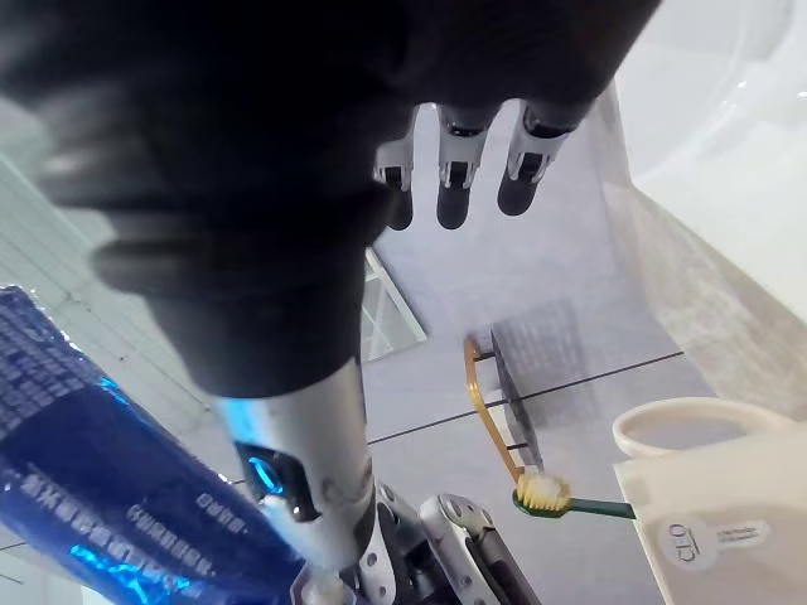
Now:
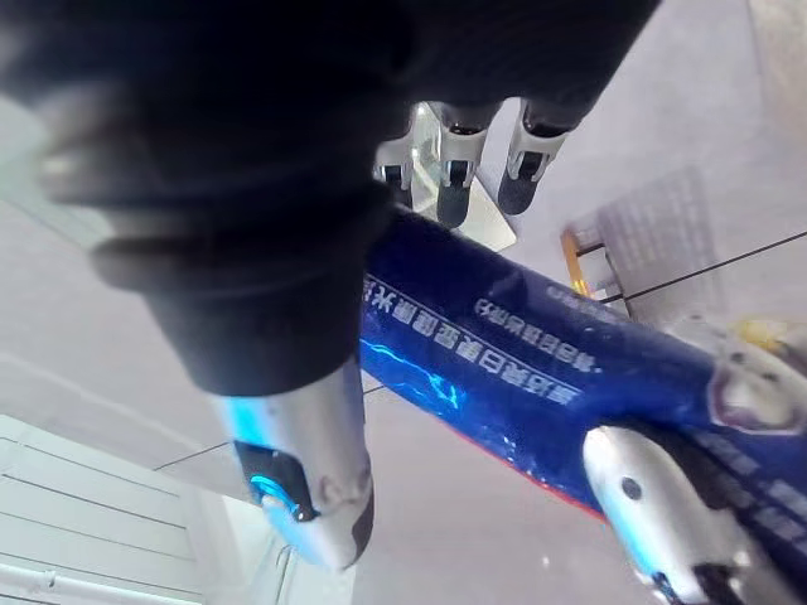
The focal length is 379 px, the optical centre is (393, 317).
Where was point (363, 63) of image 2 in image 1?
on the gripper
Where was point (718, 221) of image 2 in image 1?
[587, 343]
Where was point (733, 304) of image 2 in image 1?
[604, 412]
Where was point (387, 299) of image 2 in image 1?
hidden
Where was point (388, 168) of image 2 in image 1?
on the gripper
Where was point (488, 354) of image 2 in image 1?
hidden
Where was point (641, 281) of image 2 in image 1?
[531, 385]
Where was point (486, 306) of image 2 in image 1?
hidden
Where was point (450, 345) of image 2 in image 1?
hidden
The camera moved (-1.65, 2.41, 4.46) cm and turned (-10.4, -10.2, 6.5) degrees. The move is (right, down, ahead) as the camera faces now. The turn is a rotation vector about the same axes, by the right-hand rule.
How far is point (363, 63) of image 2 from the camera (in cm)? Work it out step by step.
Match in image 1: it moves with the camera, so can't triangulate
Estimated depth ≈ 4.8 cm
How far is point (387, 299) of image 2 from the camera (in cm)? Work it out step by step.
Match in image 1: hidden, so can't triangulate
Estimated depth ≈ 10.7 cm
